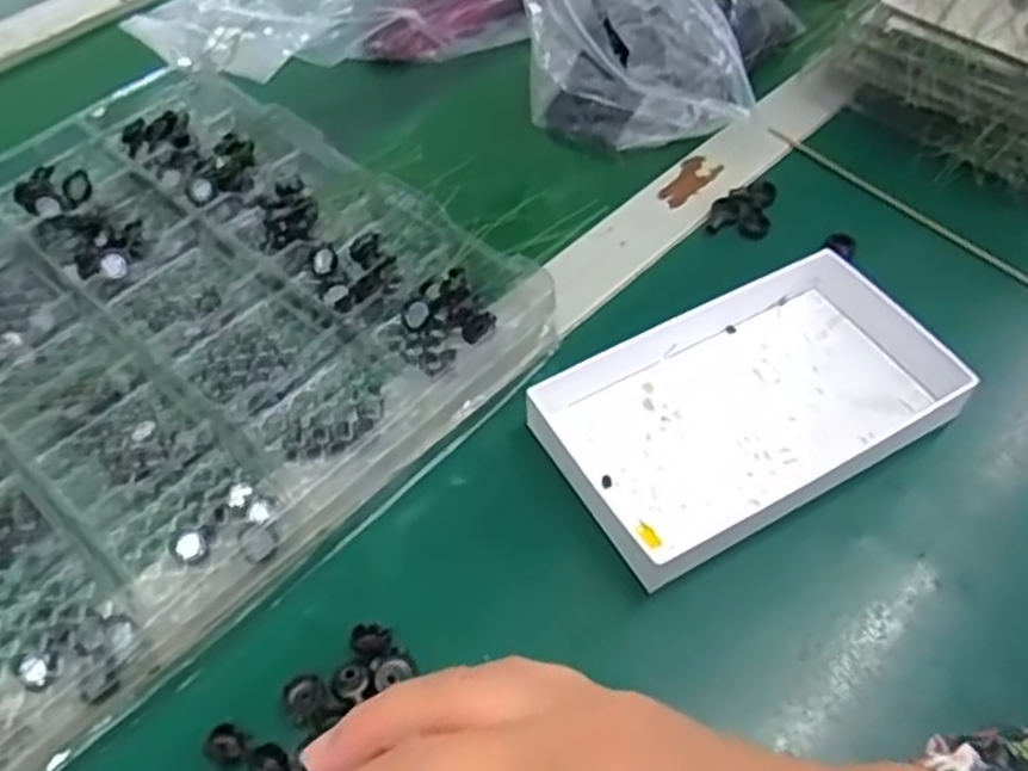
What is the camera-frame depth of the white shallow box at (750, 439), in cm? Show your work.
Edges: (576, 496), (902, 307)
Physical size parallel to the image plane ≈ 17.0 cm
Size in pixels = √((902 − 576)² + (496 − 307)²) = 377 px
Focal length ≈ 890 px
Depth = focal length × physical size / size in pixels = 890 × 17.0 / 377 = 40.1 cm
